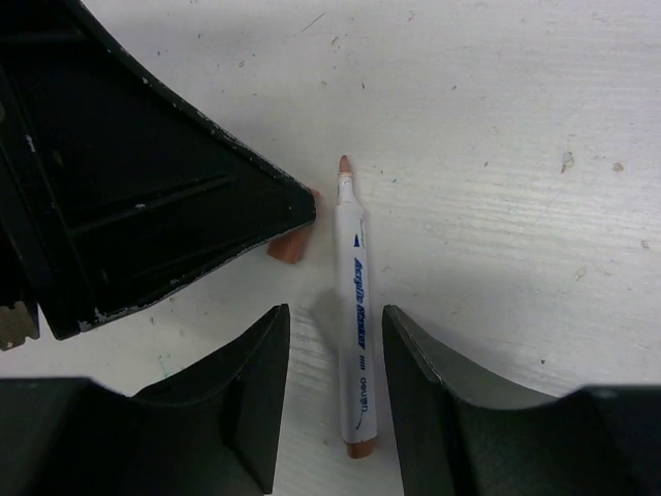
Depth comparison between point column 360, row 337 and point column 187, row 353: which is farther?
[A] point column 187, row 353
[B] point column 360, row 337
A
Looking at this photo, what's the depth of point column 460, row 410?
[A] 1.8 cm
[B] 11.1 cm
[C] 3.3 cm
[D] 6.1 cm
D
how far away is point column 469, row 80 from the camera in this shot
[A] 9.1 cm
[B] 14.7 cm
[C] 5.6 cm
B
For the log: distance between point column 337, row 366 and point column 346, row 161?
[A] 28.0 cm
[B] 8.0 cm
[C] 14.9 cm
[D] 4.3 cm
B
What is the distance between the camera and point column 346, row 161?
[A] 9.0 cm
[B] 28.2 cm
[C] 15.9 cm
C
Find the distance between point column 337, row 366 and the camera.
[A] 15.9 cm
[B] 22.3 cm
A
